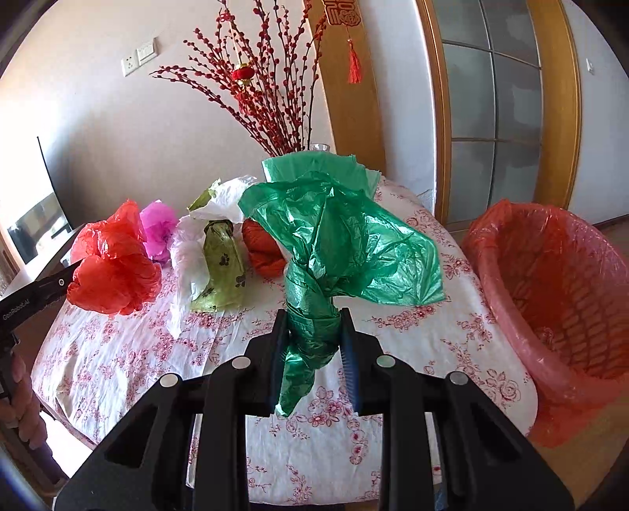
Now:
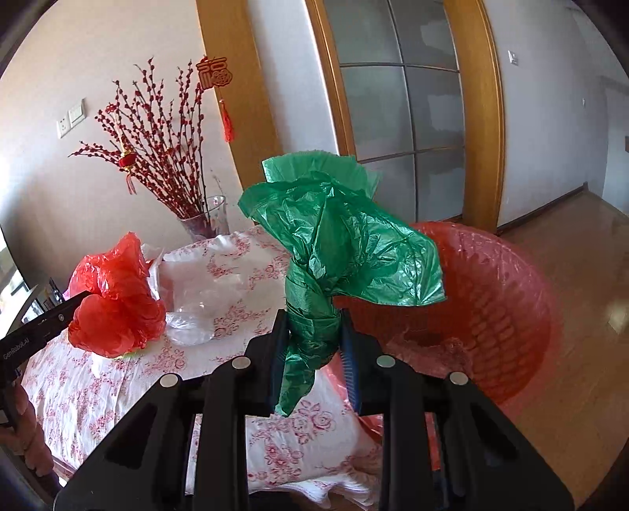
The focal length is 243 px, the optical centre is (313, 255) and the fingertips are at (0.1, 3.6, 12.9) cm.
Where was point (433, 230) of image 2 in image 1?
[544, 213]
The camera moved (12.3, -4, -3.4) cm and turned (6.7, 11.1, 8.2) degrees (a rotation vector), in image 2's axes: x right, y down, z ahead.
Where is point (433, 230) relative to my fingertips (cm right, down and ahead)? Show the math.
In image 1: (544, 213)
Lens distortion: too large to triangulate
Depth by eye ≈ 31.6 cm
Right of the camera ≈ 17.1 cm
Down from the camera ≈ -3.5 cm
Offset = (right, down, depth) - fingertips = (17.1, -3.5, 31.6) - (0.1, 3.6, 12.9) = (17.0, -7.1, 18.7) cm
Between the fingers? no
